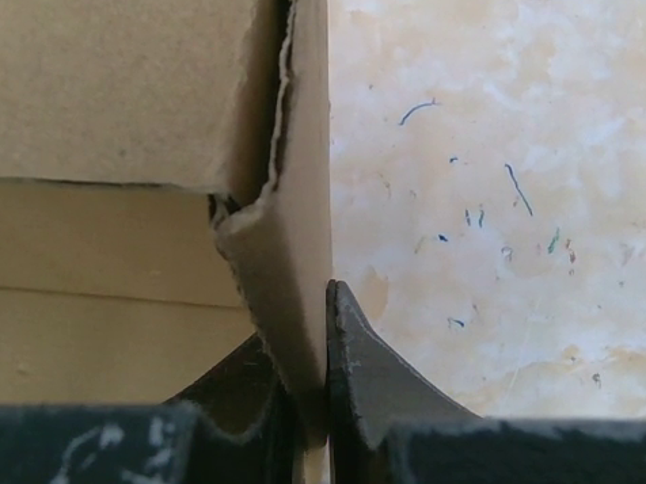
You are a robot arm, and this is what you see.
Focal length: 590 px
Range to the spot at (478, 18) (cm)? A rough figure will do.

27

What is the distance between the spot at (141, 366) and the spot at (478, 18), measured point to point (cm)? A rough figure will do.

21

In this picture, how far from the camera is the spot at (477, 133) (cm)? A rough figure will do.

25

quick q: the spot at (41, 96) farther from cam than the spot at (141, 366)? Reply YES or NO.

NO

